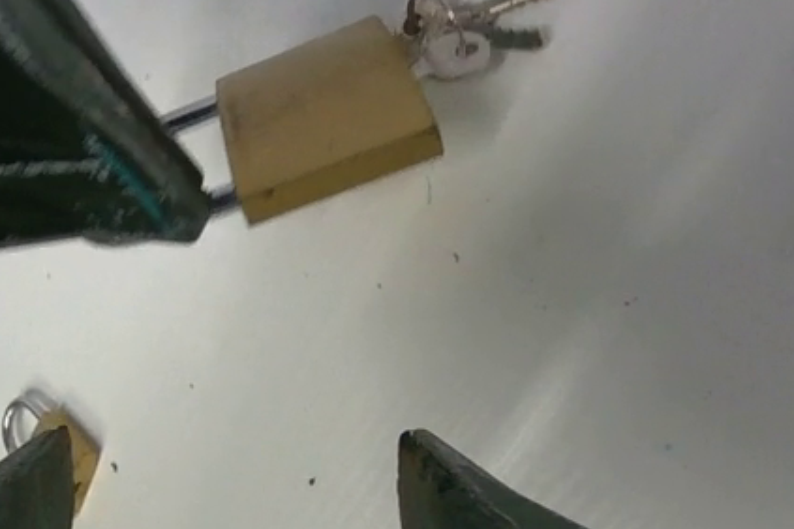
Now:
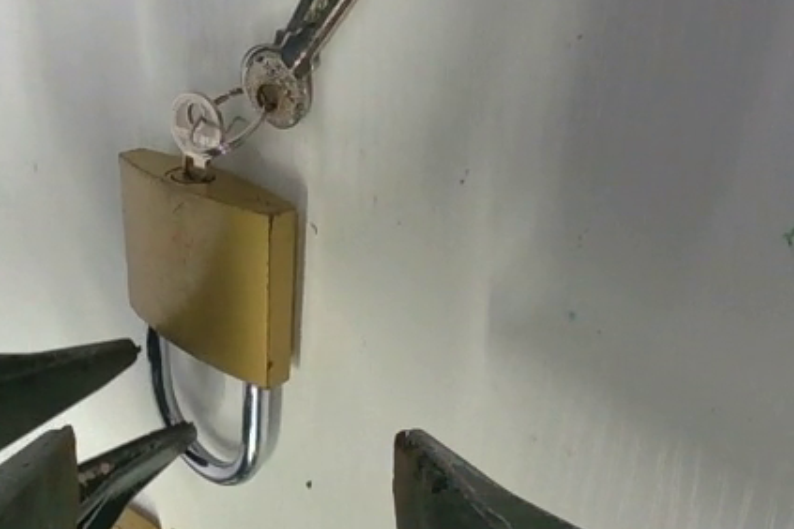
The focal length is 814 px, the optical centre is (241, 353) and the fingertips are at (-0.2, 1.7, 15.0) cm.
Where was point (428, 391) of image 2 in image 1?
[469, 413]
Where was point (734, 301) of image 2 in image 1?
out of view
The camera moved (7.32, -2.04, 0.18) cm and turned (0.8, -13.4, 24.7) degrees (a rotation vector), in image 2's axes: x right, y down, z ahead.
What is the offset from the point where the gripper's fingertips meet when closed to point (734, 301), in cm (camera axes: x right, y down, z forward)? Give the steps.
Same point in image 1: out of view, so can't triangulate
Estimated depth: about 13.1 cm
Right of the camera = (x - centre x) * depth / focal length = (734 - 241) * 13.1 / 814 = 7.9 cm
Down from the camera = (y - centre y) * depth / focal length = (301 - 353) * 13.1 / 814 = -0.8 cm
From the fingertips = (right, down, depth) - fingertips = (7.9, -0.8, 13.1) - (-0.2, 1.7, 15.0) = (8.1, -2.5, -1.9) cm
Between the fingers? no
